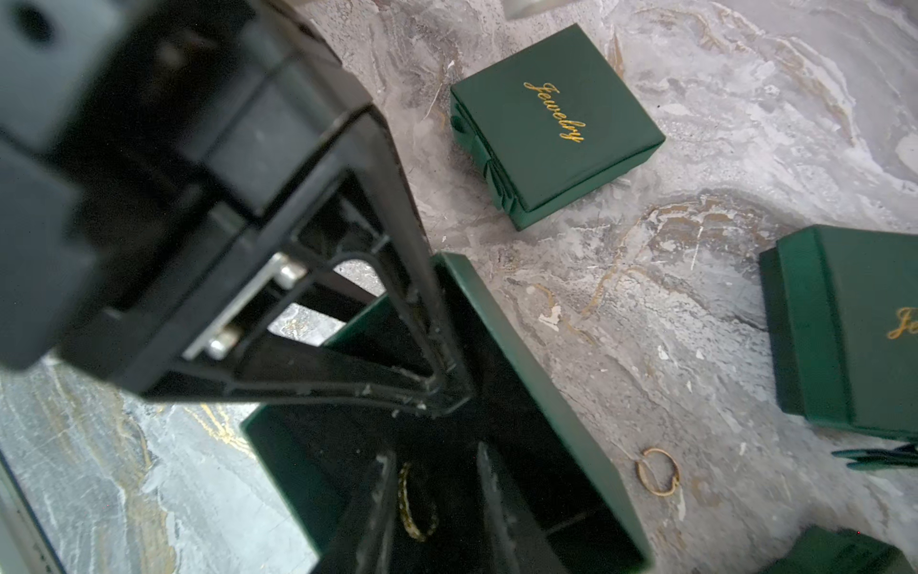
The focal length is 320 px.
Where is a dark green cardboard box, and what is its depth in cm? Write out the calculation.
Location: (552, 126)
Opposite edges: (475, 163), (623, 82)
Span in pixels = sqrt((623 - 475)**2 + (163 - 82)**2) = 169 px
True span ~ 9.2 cm
Depth = focal length * true span / span in pixels = 320 * 9.2 / 169 = 17.4 cm
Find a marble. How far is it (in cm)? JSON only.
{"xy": [776, 88], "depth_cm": 21.4}
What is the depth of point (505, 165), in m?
0.17
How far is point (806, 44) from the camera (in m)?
0.22
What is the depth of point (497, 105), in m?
0.18
